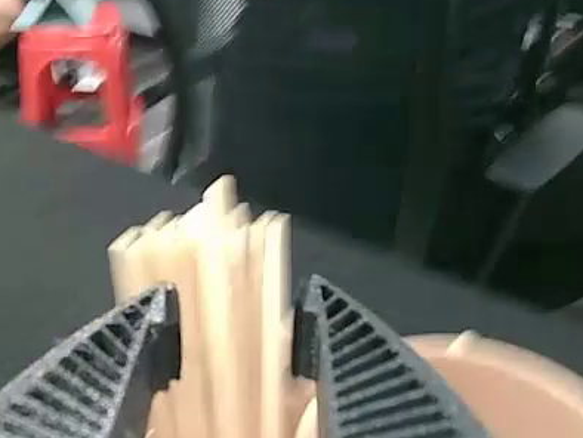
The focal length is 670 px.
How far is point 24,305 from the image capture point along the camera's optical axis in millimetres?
408

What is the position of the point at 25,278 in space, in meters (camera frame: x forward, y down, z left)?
(0.429, 0.040, 0.174)

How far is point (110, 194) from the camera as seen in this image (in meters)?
0.510

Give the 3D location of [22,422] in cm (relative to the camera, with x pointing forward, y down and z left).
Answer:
(8.8, 2.7, 3.6)

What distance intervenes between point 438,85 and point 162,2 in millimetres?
318

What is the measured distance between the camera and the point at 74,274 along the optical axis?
0.437m

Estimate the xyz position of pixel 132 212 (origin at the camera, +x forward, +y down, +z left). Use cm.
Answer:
(49.5, -0.5, 11.9)

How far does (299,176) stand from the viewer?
0.786m

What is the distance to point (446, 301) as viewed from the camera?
44.5 cm

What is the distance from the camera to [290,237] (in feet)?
1.594

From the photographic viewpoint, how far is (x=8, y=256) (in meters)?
0.446

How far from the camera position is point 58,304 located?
1.356 feet

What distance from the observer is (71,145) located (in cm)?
56.2

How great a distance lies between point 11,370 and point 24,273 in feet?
0.276

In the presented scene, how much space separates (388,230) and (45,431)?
698 millimetres
